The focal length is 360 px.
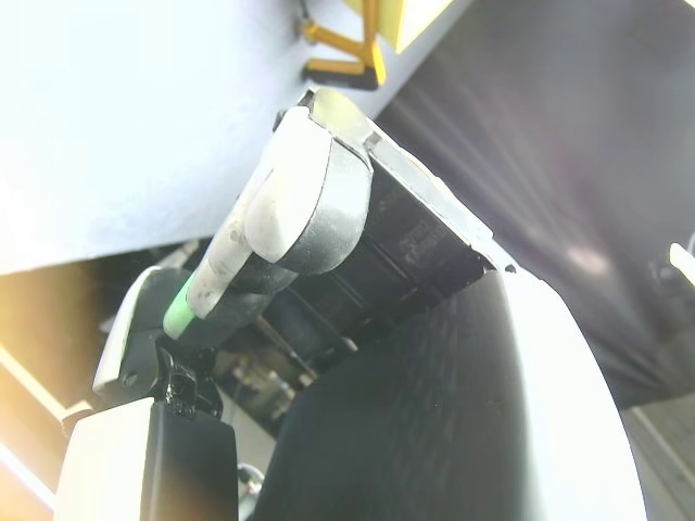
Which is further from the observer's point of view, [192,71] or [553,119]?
[553,119]

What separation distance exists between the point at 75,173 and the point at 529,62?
67.0cm

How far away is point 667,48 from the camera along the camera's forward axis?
1.692 feet

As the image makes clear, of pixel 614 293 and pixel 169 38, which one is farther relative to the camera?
pixel 614 293

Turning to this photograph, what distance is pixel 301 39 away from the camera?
0.302 meters

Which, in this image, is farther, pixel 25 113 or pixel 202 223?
pixel 202 223

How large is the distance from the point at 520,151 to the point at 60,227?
2.215 ft

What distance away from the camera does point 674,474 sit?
3.657 ft

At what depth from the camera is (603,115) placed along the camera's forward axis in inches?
23.10

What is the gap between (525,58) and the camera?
612mm

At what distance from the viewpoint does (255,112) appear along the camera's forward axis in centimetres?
33.1

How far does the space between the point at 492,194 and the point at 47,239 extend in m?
0.673

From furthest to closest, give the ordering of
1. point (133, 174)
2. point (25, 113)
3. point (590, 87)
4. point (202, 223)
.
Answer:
1. point (590, 87)
2. point (202, 223)
3. point (133, 174)
4. point (25, 113)

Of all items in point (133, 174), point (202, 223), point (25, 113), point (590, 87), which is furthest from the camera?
point (590, 87)

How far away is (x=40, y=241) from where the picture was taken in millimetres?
256

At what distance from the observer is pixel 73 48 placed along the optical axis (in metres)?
0.182

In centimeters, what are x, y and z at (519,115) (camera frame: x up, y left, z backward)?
(29.2, -26.7, -64.5)

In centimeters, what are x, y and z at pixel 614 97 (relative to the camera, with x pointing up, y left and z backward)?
(29.1, -39.1, -57.1)

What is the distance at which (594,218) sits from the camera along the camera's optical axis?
64.2 centimetres

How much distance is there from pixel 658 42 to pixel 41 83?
0.732 meters

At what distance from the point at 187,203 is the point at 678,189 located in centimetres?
70.7

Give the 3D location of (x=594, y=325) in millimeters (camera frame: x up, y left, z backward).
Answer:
(-94, -440, -705)

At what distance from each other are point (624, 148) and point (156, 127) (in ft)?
2.192
